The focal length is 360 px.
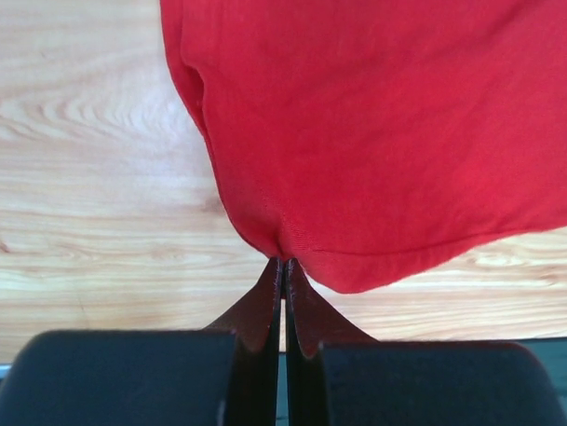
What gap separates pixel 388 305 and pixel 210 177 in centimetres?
15.8

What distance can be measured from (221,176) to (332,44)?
0.095m

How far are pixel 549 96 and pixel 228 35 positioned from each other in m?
0.198

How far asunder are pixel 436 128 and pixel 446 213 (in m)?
0.058

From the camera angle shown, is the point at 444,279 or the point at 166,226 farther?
the point at 444,279

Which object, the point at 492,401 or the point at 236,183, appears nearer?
the point at 492,401

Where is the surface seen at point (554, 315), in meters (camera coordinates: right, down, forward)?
(0.221, 0.083, 0.289)

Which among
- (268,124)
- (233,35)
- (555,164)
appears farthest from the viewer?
(555,164)

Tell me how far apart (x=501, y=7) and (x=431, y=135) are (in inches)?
2.99

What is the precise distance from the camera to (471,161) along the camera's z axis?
231 mm

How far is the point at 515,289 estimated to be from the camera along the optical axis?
0.275m

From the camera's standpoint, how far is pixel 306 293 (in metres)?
0.103

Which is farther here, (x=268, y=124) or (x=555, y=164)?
(x=555, y=164)

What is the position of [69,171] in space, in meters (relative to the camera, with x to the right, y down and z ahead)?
(-0.122, -0.023, 0.206)

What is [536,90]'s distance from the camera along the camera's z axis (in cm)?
22.0

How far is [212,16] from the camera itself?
18.4 centimetres

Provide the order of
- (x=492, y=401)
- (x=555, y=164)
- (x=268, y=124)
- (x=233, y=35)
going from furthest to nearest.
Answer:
(x=555, y=164)
(x=268, y=124)
(x=233, y=35)
(x=492, y=401)

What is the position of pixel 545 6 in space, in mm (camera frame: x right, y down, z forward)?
(147, -115, 202)

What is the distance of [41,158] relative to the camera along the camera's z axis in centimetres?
20.2

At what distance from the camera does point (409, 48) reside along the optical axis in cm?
20.1

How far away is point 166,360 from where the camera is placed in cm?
3.2

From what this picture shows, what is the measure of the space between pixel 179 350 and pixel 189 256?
0.684ft

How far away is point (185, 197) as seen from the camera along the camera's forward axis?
220 millimetres
